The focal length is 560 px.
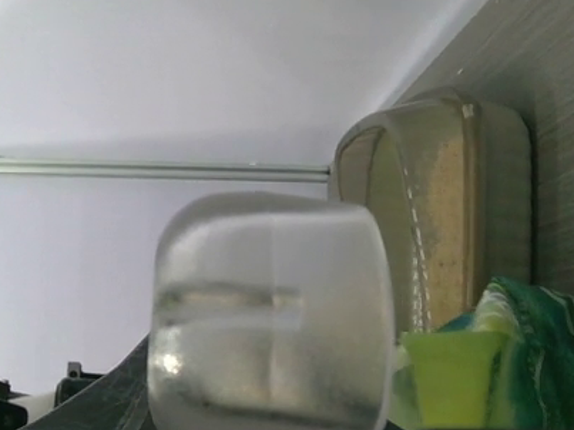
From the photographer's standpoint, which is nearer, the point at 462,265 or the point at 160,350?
the point at 160,350

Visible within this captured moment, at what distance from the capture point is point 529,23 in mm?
514

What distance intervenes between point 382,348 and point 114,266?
1.065m

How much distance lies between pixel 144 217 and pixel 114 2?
551mm

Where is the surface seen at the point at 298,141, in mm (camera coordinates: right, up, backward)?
(19, 134, -1055)

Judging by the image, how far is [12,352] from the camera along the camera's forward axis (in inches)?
39.30

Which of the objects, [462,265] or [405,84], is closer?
[462,265]

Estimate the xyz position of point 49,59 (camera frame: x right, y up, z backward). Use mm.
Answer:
(-314, 206, -726)

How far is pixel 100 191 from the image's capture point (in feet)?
3.597

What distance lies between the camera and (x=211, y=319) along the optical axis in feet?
0.232

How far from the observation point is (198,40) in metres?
0.704

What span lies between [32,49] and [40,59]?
0.024 metres

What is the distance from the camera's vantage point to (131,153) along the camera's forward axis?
107.8 centimetres

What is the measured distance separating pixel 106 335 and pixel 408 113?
783 millimetres

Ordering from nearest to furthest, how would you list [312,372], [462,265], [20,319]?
[312,372], [462,265], [20,319]

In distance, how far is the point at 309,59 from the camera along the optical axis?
2.514 feet

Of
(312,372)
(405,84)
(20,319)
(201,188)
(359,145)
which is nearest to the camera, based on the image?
(312,372)

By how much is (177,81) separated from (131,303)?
18.48 inches

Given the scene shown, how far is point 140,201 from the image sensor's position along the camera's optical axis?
111.0 centimetres

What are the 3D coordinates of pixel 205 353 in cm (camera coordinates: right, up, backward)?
(-1.0, -1.8, -6.9)

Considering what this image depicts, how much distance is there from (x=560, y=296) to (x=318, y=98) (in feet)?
2.023

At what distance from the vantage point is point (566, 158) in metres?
0.458
